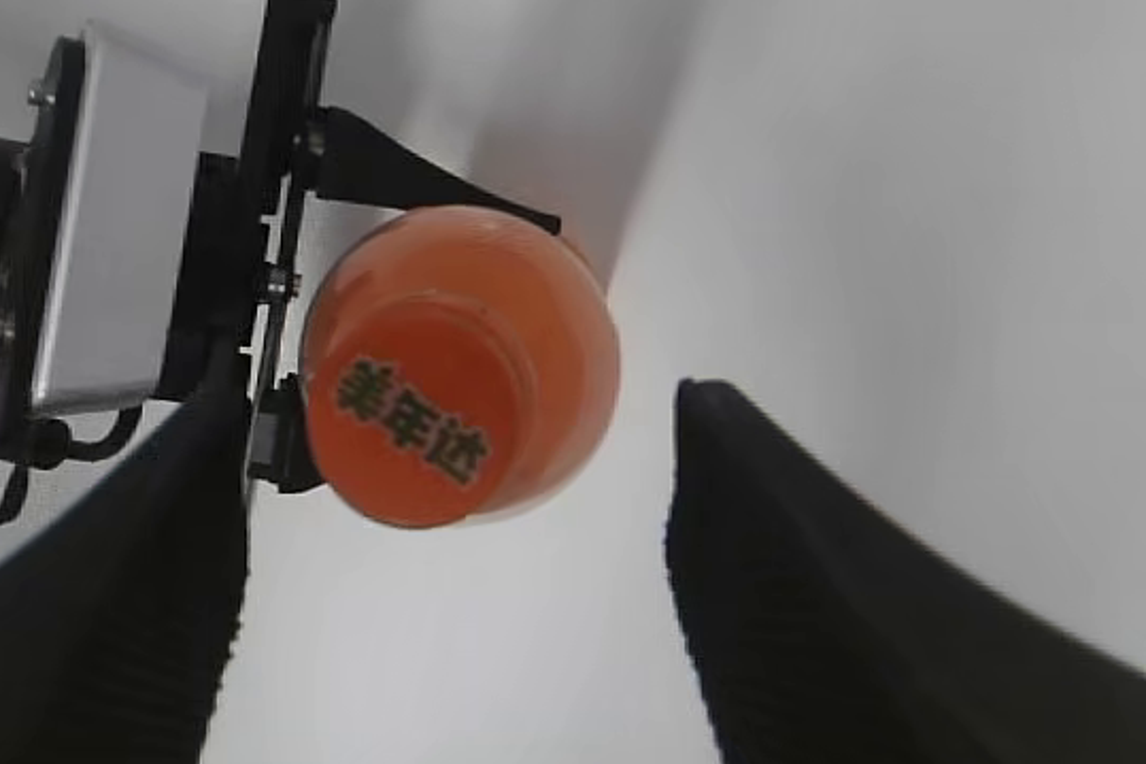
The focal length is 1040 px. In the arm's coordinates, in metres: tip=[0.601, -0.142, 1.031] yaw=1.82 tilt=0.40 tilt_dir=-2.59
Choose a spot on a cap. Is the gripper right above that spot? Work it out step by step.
Cap: pixel (407, 401)
Where the gripper would land: (473, 438)
Offset right in the image ~ -0.009 m
Offset up in the image ~ 0.004 m
Image right, in the arm's axes = (cos(yaw), sin(yaw)) = (cos(1.82), sin(1.82)) = (-0.247, 0.969)
Image up, in the arm's axes = (-sin(yaw), cos(yaw)) = (-0.969, -0.247)
Move = offset right * image right + offset up * image up = -0.009 * (-0.247, 0.969) + 0.004 * (-0.969, -0.247) = (-0.002, -0.010) m
New position = tip + move = (0.601, -0.142) + (-0.002, -0.010) = (0.599, -0.152) m
Length of the move = sqrt((-0.002)**2 + (-0.010)**2) = 0.010 m
Lined up (within 0.02 m)? 0.010 < 0.02, so yes
